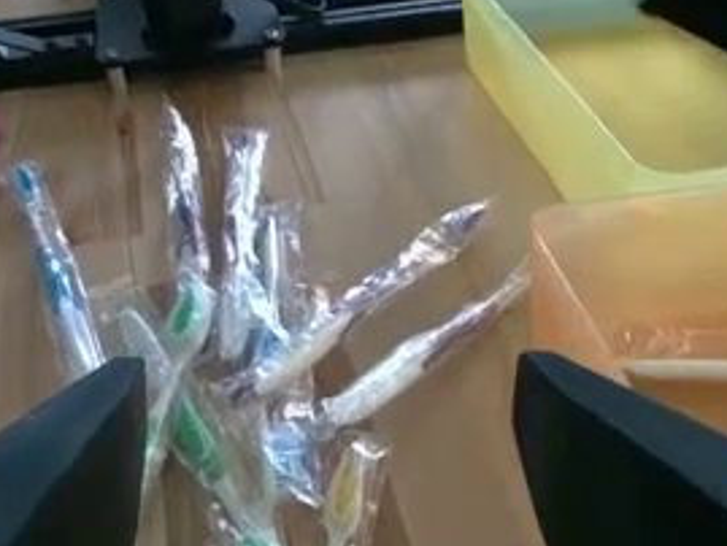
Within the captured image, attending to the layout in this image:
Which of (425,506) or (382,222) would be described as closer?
(425,506)

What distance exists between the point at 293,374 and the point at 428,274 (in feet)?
0.329

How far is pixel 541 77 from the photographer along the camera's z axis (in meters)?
0.466

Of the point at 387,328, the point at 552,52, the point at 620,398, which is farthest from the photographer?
the point at 552,52

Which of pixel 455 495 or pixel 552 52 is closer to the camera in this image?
pixel 455 495

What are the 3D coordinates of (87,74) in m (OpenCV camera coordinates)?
(-0.187, -0.134, 0.571)

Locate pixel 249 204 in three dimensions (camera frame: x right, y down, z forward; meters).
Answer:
(-0.060, -0.036, 0.457)

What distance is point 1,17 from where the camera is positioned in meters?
0.632

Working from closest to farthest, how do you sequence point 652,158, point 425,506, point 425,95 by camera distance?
1. point 425,506
2. point 652,158
3. point 425,95

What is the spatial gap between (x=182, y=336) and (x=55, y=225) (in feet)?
0.426

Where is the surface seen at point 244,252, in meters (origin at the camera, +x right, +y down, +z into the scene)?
(-0.058, -0.010, 0.420)

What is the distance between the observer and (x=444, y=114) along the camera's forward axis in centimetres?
54.5

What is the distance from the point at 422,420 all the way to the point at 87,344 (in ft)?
0.489

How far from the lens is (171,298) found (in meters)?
0.411

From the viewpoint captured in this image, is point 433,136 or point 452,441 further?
point 433,136

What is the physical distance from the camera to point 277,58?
0.581 meters

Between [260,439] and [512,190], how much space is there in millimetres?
222

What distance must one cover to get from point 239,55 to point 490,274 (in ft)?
0.826

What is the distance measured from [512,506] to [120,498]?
268mm

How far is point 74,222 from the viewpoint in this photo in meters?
0.457

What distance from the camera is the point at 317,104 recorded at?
55.2 cm

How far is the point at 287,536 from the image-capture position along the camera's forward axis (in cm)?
30.8

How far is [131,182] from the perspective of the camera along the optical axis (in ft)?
1.595
